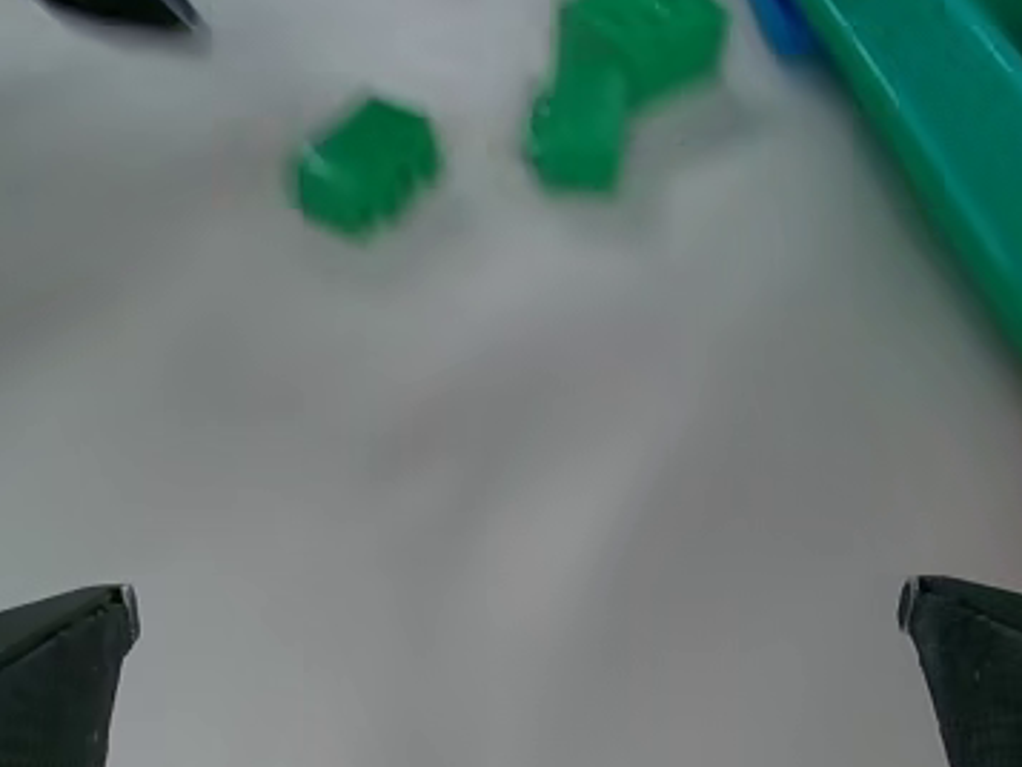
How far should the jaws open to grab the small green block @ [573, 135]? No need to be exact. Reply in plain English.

The small green block @ [573, 135] measures 1 inch across.

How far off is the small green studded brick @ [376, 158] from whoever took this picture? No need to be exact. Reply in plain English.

The small green studded brick @ [376, 158] is at a depth of 10 inches.

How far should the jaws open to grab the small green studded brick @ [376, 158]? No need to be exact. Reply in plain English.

To fit around the small green studded brick @ [376, 158], the fingers should spread 1 inch.

